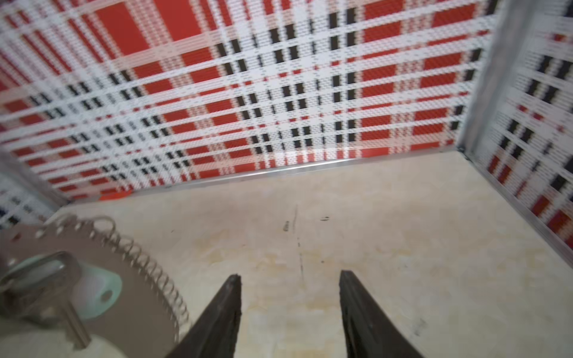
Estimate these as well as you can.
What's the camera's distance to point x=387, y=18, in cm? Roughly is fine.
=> around 35 centimeters
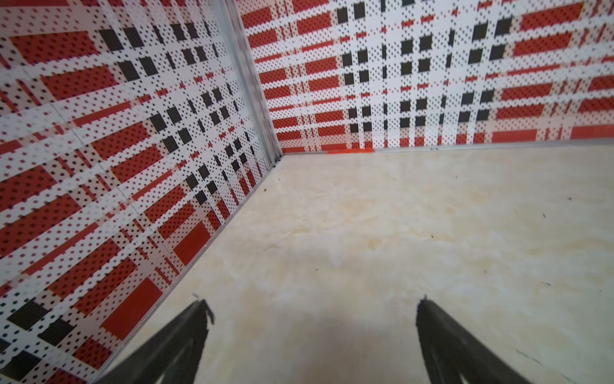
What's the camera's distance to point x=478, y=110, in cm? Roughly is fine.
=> around 41 centimeters
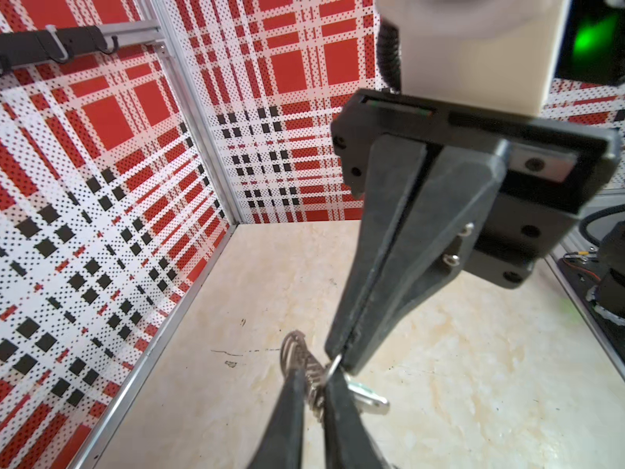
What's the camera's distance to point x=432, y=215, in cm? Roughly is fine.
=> around 9 centimeters
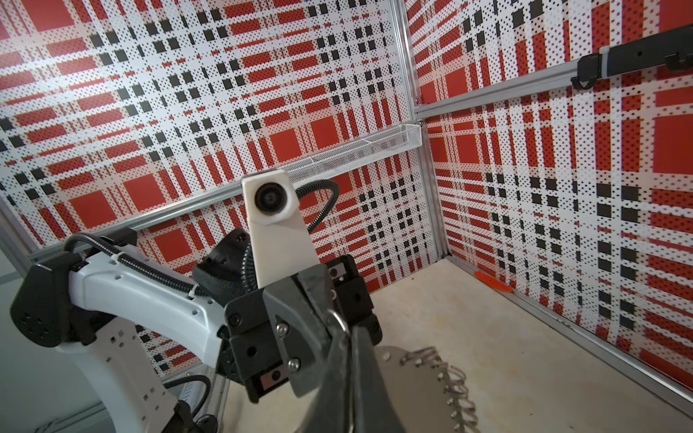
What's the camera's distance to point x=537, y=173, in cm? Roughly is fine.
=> around 48 centimeters
